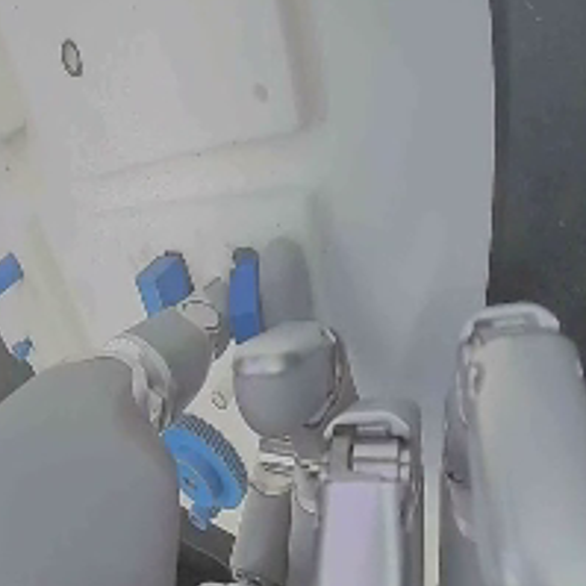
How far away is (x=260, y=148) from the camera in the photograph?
124mm

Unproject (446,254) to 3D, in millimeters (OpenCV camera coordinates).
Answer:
(44, -9, 112)

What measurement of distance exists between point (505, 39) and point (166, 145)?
0.107 metres

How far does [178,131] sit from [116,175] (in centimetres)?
4.5

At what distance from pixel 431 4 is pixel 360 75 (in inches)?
0.93

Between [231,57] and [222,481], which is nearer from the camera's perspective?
[231,57]

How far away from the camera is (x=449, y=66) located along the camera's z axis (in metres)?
0.092

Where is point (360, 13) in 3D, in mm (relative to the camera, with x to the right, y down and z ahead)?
(19, -57, 95)

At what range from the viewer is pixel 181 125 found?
128mm

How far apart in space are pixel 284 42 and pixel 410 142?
4.0cm

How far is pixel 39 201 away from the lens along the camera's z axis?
0.196 m

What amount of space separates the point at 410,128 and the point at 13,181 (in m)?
0.224

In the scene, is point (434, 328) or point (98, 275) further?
point (98, 275)

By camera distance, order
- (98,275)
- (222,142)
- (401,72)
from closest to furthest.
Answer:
(401,72)
(222,142)
(98,275)

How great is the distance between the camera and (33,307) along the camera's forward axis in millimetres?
248

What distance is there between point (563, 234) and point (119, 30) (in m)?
0.146

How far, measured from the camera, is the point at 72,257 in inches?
7.90

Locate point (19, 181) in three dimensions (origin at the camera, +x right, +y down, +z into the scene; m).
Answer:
(-0.160, -0.059, 0.200)

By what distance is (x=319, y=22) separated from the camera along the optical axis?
0.100 metres

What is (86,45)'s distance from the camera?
0.131 meters

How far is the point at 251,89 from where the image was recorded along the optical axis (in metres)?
0.113

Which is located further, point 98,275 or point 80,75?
point 98,275

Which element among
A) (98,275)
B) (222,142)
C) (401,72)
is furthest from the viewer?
(98,275)
